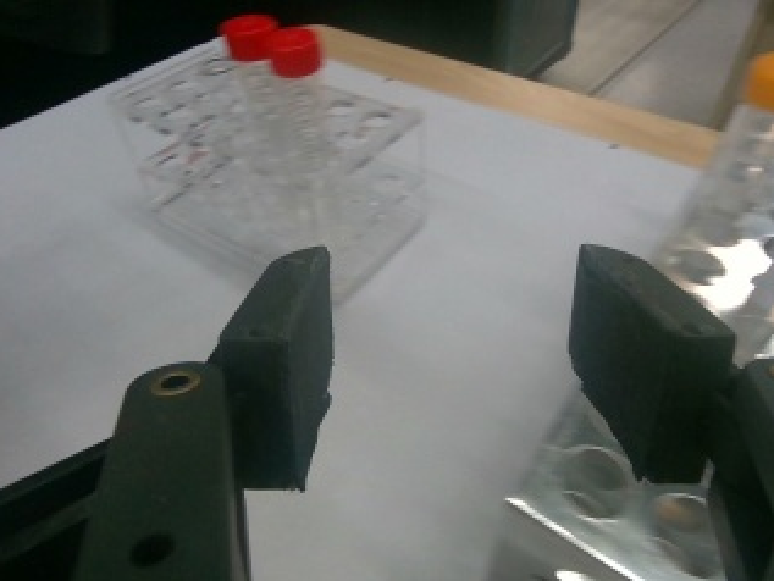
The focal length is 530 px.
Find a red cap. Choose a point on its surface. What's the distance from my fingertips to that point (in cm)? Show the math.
Where the fingertips would meet: at (456, 323), depth ≈ 11.2 cm
Red cap: at (247, 30), depth ≈ 20.2 cm
Forward = object depth - fingertip depth = 20.2 - 11.2 = 9.0 cm
Right of the fingertips ≈ -7.3 cm
Down from the fingertips ≈ -10.7 cm
Distance = sqrt(forward^2 + right^2 + down^2) = sqrt(9.0^2 + (-7.3)^2 + (-10.7)^2) = 15.8 cm
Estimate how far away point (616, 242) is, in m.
0.303
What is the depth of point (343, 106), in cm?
28.4
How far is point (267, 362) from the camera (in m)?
0.074
